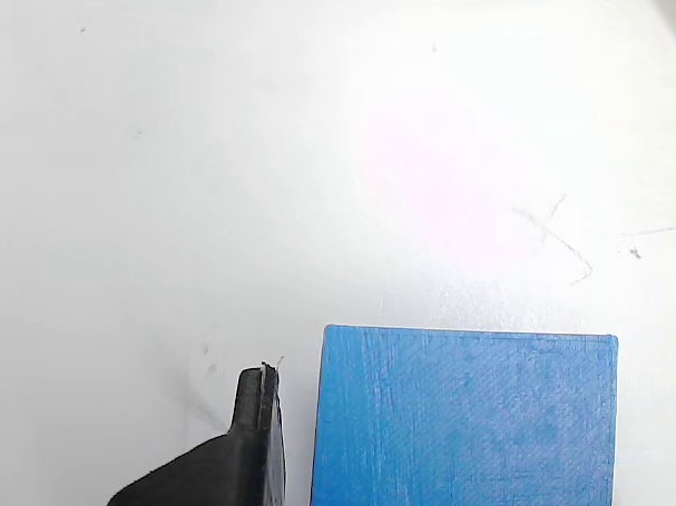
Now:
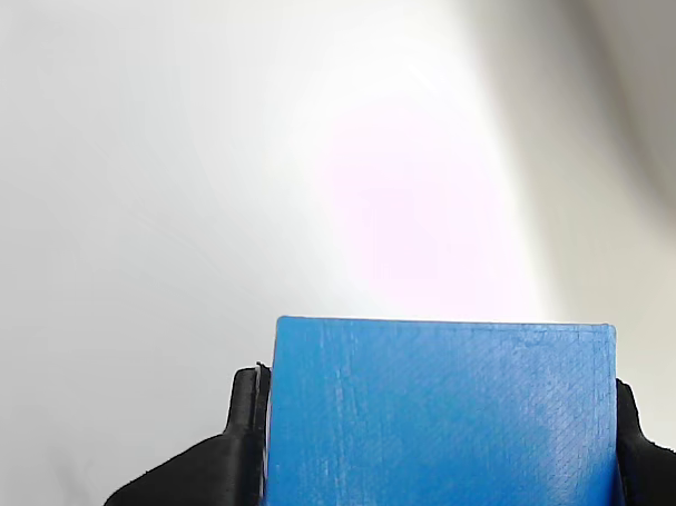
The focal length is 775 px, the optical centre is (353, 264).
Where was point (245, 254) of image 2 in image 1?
[409, 107]
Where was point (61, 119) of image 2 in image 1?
out of view
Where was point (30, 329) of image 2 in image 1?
[135, 214]
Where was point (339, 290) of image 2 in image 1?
[524, 145]
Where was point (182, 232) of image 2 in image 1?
[328, 87]
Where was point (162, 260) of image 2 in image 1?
[305, 119]
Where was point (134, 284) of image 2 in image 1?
[271, 148]
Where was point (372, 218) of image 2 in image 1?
[550, 67]
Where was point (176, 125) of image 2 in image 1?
out of view
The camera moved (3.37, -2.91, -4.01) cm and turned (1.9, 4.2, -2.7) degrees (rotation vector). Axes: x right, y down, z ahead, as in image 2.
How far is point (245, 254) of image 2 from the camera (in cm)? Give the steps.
Match in image 1: (409, 107)
Lens distortion: small
With the camera's turn undone = (409, 107) rotated by (-1.9, -4.2, 2.7) degrees = (359, 135)
Parallax in y = 135 - 254 = -119 px
Pixels from centre = 135 - 264 = -129 px
Depth = (focal length × move down - pixels from centre × move ahead) / parallax = (775 × (-2.91) - (-129) × (-4.01)) / (-119) = (-2255.25 - 517.29) / (-119) = -2772.54 / (-119) = 23.3 cm
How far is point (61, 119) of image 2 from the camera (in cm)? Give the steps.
Match in image 1: out of view, so can't triangulate
Depth ≈ 23.7 cm
